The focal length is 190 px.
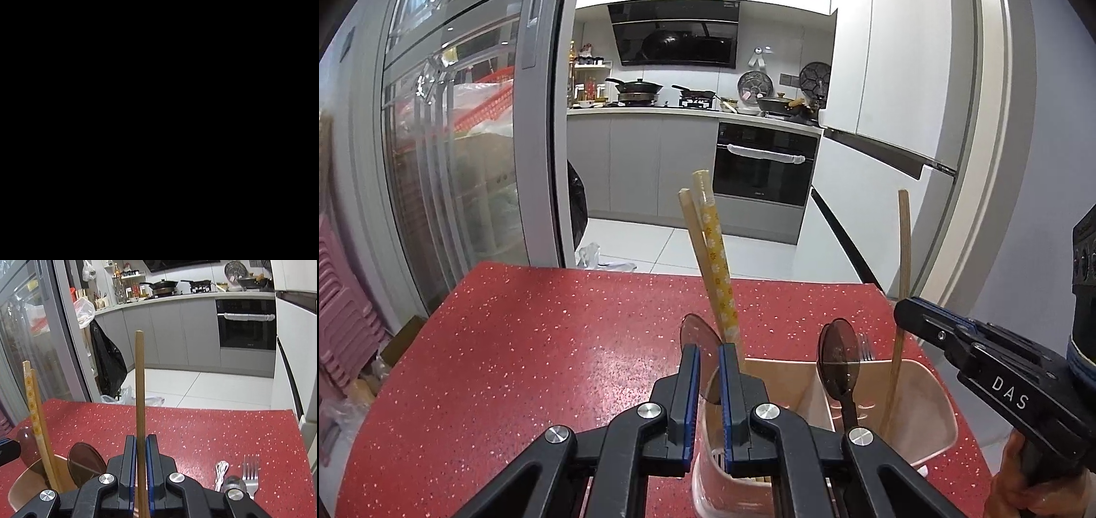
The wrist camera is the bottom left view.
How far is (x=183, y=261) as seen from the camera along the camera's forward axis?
1.789 metres

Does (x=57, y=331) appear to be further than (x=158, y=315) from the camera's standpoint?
No

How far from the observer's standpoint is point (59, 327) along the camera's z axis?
461 millimetres

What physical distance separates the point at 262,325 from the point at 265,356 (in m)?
0.274

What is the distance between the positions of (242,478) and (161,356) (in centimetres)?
186.3

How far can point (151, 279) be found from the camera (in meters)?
2.083

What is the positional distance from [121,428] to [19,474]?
0.258 metres

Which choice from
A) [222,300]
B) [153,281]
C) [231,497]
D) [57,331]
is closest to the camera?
[231,497]

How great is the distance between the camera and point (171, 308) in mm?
1721

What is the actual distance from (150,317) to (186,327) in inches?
15.51

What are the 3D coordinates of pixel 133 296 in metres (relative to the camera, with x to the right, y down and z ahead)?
(-0.285, -1.135, 2.157)

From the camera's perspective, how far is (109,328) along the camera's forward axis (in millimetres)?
1933

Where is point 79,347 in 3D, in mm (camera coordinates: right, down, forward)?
(-232, -125, 524)

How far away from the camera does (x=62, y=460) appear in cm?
16.2

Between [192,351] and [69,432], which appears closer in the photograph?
[69,432]

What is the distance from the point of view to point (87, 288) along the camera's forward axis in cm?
201.3

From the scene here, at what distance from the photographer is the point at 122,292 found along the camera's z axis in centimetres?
209.1

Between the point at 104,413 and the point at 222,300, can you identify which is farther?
the point at 222,300

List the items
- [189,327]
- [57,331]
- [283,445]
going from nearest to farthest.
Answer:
[283,445], [57,331], [189,327]

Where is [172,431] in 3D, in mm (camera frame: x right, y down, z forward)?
(30, 86, 380)

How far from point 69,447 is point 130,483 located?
1.162 feet

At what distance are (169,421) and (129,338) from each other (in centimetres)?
187.8

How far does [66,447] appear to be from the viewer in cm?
37.1
